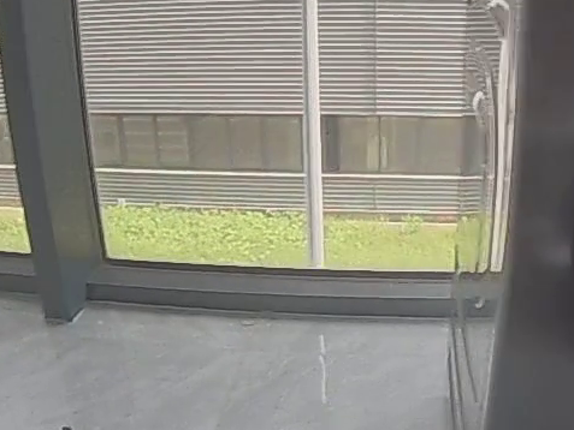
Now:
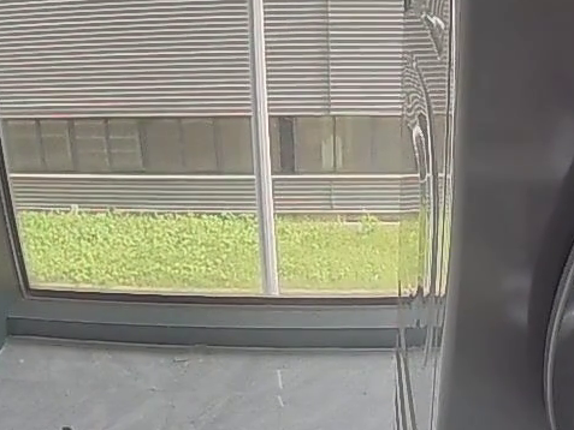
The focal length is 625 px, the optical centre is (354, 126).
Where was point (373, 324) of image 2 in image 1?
[430, 295]
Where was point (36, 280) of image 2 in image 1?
[114, 251]
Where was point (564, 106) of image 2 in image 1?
out of view
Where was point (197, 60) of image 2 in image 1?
[263, 46]
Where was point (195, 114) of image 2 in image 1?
[260, 96]
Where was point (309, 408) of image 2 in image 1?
[364, 367]
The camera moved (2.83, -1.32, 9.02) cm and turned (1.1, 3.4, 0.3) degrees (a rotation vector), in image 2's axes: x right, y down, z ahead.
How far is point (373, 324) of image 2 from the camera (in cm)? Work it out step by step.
Same point in image 1: (430, 295)
Lens distortion: too large to triangulate
Estimated depth ≈ 107.8 cm
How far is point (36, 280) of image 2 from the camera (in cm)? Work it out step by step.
Same point in image 1: (114, 251)
Lens distortion: too large to triangulate
Estimated depth ≈ 112.7 cm
